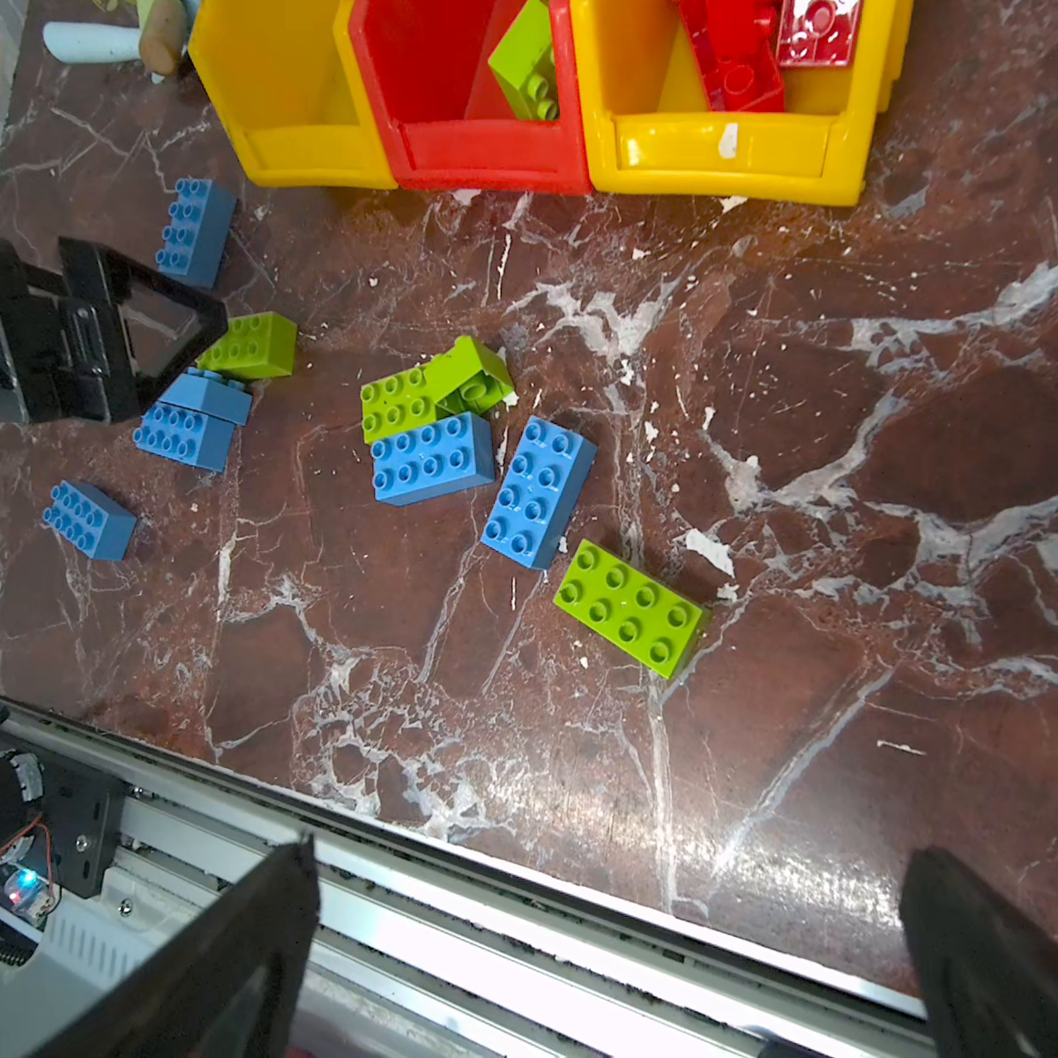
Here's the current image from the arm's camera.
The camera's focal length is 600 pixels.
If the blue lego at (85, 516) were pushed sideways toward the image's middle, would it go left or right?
Right.
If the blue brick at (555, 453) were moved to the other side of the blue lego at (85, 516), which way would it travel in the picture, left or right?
Left.
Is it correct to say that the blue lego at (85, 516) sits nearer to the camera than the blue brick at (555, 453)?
No.
